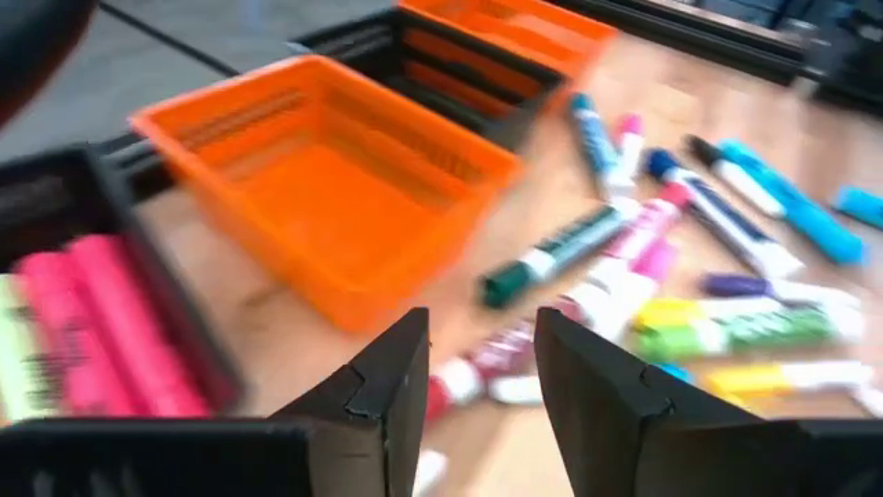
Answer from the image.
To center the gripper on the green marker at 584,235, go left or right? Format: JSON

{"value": "right"}

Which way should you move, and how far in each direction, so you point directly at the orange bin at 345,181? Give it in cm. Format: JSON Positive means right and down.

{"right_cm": -7.1, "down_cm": -0.3}

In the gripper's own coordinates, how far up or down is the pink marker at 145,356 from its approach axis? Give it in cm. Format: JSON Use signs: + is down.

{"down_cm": 3.9}

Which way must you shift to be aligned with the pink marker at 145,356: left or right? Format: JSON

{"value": "left"}

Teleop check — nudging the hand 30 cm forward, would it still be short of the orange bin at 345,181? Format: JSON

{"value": false}

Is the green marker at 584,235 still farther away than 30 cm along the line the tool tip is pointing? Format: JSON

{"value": false}

